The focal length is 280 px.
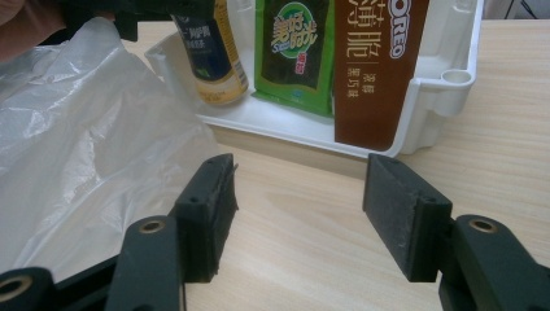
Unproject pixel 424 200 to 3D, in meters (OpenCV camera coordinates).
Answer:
(0.038, 0.011, 0.071)

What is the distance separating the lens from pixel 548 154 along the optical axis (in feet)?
0.708

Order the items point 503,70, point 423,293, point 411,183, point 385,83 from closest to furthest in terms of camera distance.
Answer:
point 411,183 → point 423,293 → point 385,83 → point 503,70

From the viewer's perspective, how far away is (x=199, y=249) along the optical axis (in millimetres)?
72

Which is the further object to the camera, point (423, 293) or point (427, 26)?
point (427, 26)

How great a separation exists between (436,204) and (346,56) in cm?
14.6

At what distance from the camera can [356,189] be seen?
0.225 meters

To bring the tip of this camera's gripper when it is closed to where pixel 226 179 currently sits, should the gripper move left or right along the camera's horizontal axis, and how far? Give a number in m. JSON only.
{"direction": "left", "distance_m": 0.024}

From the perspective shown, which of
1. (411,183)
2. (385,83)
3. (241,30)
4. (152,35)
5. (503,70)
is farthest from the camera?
(152,35)

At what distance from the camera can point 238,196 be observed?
0.241 m

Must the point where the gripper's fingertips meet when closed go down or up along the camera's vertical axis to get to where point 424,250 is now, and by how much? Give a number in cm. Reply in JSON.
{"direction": "down", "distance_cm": 1.8}

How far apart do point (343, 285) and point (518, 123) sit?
0.686ft

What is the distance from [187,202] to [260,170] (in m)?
0.187

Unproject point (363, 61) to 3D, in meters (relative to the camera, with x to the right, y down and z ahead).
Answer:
(0.060, -0.064, 0.190)

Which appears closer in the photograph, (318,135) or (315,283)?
(315,283)

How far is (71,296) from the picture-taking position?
61 millimetres

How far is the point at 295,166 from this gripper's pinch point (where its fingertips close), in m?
0.140

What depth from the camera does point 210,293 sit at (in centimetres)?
18.9

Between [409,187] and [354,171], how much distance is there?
0.161 m

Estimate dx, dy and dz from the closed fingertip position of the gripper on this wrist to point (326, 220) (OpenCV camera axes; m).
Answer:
(0.030, 0.042, 0.099)

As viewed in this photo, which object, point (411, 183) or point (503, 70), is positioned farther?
point (503, 70)

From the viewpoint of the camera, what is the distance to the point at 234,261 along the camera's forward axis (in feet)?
0.662

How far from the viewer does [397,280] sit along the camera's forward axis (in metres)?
0.175

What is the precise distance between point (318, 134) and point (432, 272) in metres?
0.209

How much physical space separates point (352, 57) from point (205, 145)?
0.143 metres

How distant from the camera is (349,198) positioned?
0.220 metres

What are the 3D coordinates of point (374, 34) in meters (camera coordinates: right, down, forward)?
(0.062, -0.076, 0.176)
